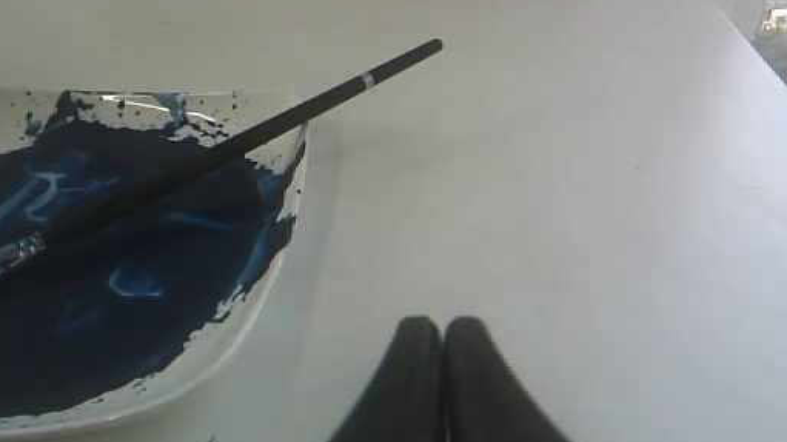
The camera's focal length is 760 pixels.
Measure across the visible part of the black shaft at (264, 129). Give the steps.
Physical size ≈ 25.0 cm
Edges: (44, 240), (440, 41)
Size in the image = √((440 − 44)² + (240 − 41)²) = 443 px
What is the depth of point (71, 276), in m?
0.355
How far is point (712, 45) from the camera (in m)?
0.560
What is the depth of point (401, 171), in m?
0.432
